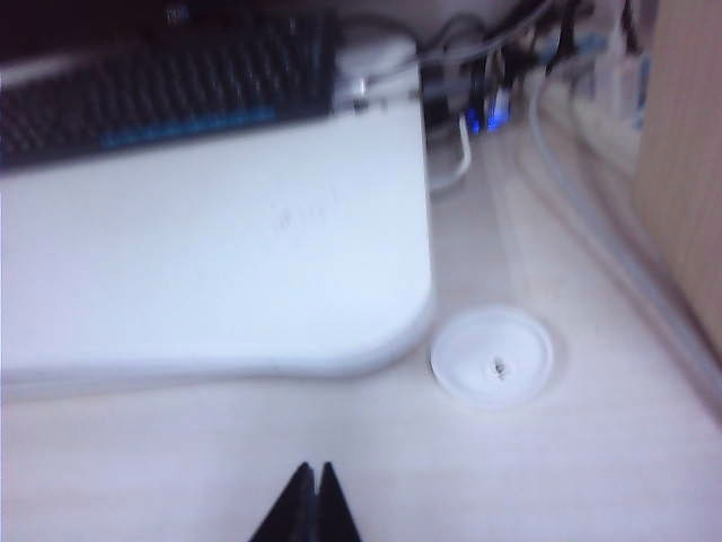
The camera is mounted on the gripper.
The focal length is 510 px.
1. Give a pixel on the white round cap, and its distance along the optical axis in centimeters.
(x=493, y=359), 30.5cm
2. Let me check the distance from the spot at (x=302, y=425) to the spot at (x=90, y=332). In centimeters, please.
14.1cm
